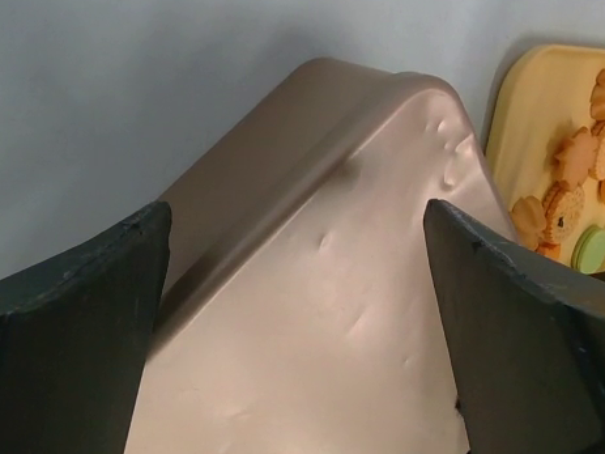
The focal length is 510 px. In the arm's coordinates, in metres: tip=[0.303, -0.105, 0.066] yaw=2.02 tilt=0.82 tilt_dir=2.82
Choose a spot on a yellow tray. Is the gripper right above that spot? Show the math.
Yellow tray: at (542, 102)
Where the gripper would land: (295, 212)
Error right in the image ≈ 0.230 m
Error up in the image ≈ -0.011 m, ignoring height (the point only appears above the landing spot because of the viewpoint)
Image right, in the arm's axes = (cos(yaw), sin(yaw)) = (cos(2.02), sin(2.02)) = (-0.434, 0.901)
Image up, in the arm's axes = (-sin(yaw), cos(yaw)) = (-0.901, -0.434)
Move = error right · image right + error up · image up = 0.230 · (-0.434, 0.901) + (-0.011) · (-0.901, -0.434) = (-0.090, 0.212) m
Target = tip + move = (0.303, -0.105) + (-0.090, 0.212) = (0.213, 0.107) m
Distance to move = √((-0.090)² + 0.212²) = 0.230 m
Lined up (within 0.02 m)? 0.230 ≥ 0.02, so no
